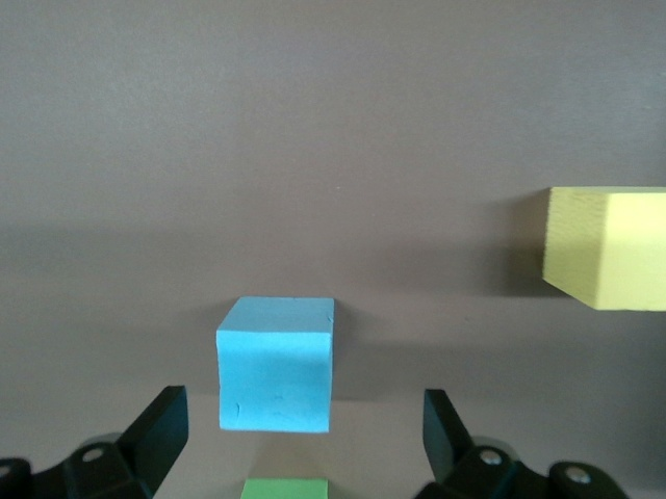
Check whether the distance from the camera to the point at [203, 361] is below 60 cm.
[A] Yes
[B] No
[A] Yes
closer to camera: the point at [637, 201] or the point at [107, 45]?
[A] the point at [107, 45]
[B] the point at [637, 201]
[B] the point at [637, 201]
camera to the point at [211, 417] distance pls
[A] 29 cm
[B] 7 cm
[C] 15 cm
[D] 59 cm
[A] 29 cm
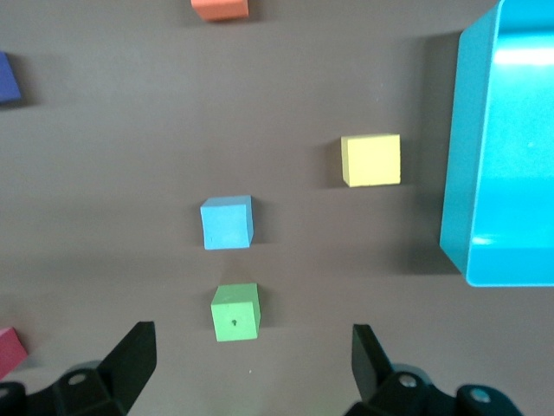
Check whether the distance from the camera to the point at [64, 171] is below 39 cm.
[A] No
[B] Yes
[A] No
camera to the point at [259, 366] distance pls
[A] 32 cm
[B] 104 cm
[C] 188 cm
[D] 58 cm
[D] 58 cm
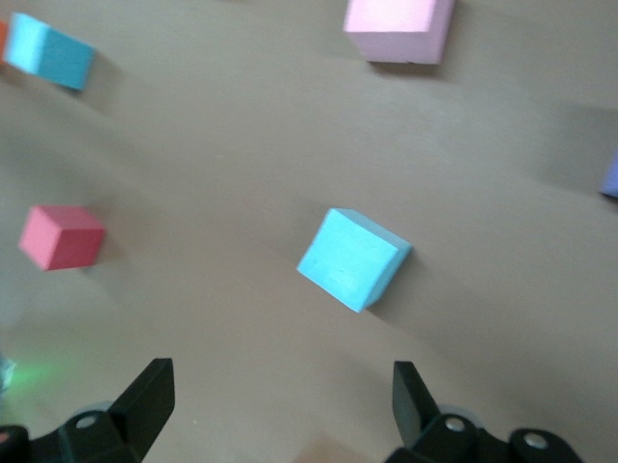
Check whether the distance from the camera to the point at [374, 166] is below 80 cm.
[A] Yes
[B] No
[A] Yes
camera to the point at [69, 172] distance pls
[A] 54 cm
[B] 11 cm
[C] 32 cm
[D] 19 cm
[A] 54 cm
